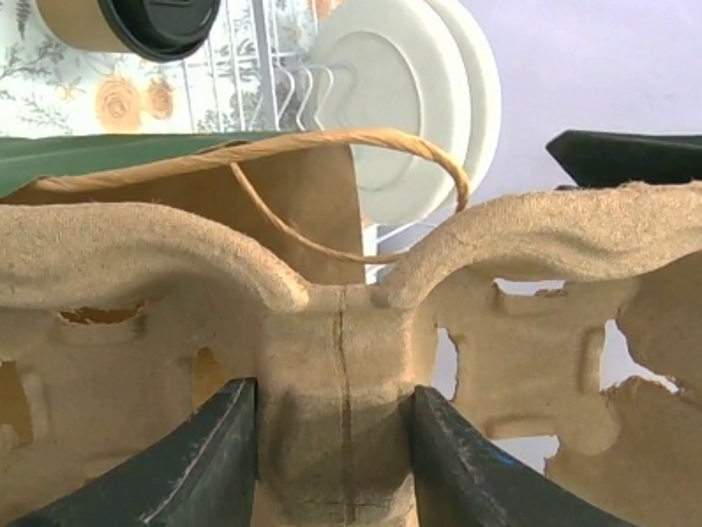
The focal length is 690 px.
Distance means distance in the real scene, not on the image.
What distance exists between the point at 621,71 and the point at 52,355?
0.695 meters

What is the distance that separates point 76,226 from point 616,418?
5.64 inches

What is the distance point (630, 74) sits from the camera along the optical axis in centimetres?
71.9

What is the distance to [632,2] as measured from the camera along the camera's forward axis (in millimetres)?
708

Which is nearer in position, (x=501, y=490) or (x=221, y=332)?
(x=501, y=490)

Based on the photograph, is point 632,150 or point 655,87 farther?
point 655,87

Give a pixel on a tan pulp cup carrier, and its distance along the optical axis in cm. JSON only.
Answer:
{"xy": [318, 355], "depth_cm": 13.3}

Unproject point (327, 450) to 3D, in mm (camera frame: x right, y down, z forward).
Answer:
(-5, 38, 137)

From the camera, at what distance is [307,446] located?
0.136m

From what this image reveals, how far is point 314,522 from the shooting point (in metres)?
0.142

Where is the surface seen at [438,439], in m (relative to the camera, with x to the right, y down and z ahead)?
(0.014, 0.028, 0.108)

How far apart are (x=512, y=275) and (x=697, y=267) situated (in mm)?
48

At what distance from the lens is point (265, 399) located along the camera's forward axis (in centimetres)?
13.6

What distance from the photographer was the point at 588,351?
0.591 ft

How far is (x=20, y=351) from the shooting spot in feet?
0.514

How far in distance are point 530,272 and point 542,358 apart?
1.71 inches

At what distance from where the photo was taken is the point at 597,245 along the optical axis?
0.438ft

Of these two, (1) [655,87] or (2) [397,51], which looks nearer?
(2) [397,51]
